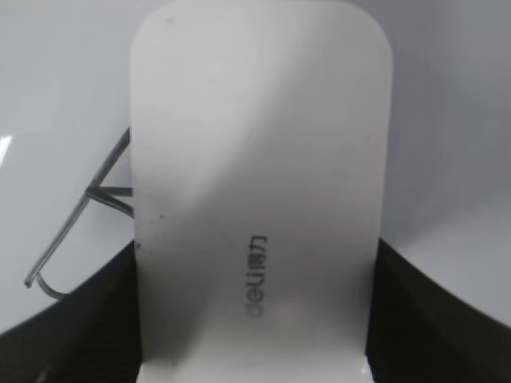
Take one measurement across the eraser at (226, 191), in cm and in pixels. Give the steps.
Physical size ~ 6.2 cm
Endpoints: (133, 191), (382, 191)
Apparent size = 382 - 133 = 249 px
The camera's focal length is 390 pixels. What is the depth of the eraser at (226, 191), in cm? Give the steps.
Distance = focal length * physical size / apparent size = 390 * 6.2 / 249 = 9.7 cm
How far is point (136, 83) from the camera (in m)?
0.094
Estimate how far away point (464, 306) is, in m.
0.078
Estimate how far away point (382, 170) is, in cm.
9.7
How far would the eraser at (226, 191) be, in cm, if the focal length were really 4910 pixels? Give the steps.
Distance = focal length * physical size / apparent size = 4910 * 6.2 / 249 = 122.3 cm
